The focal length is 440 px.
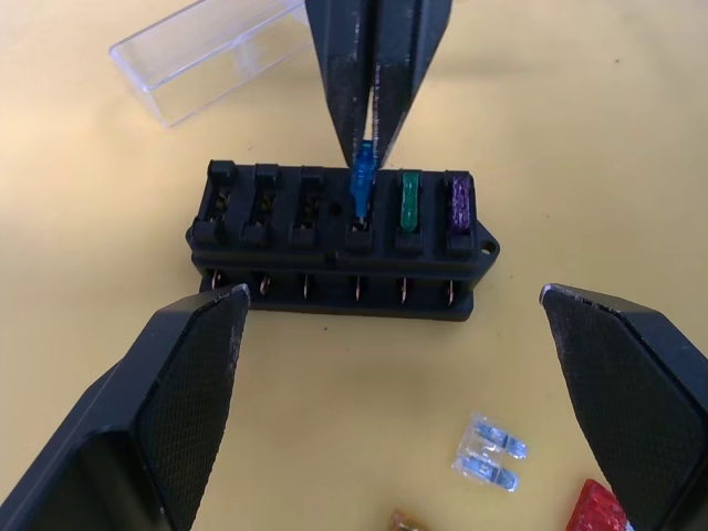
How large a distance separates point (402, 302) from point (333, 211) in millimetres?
37

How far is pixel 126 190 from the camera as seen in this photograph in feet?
0.581

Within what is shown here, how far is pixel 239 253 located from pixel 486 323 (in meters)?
0.083

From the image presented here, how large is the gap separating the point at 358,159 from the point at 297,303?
5.4cm

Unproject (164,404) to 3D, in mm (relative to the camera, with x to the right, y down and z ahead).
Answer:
(-27, 20, 62)

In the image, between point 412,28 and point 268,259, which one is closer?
point 412,28

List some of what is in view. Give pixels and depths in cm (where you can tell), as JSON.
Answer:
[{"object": "black fuse box", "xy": [332, 250], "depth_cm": 13.0}, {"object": "pale grey fuse", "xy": [488, 453], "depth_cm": 12.5}, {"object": "green fuse", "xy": [408, 201], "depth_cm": 13.1}, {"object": "clear cover", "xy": [210, 55]}, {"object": "blue fuse", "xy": [362, 188], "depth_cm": 12.5}, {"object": "purple fuse", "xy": [459, 204], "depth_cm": 13.1}]

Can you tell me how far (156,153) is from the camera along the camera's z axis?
0.607 feet

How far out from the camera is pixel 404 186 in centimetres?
13.5

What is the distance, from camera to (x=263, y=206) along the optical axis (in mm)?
141

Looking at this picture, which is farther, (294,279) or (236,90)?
(236,90)

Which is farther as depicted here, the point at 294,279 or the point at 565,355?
the point at 294,279

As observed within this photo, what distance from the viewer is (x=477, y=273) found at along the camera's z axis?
0.130m

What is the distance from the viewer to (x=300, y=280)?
0.146 m

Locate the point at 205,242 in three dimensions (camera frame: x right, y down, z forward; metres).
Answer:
(-0.046, -0.006, 0.133)

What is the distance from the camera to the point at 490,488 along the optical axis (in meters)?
0.121

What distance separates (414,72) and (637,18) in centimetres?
18.2

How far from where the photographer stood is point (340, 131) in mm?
109
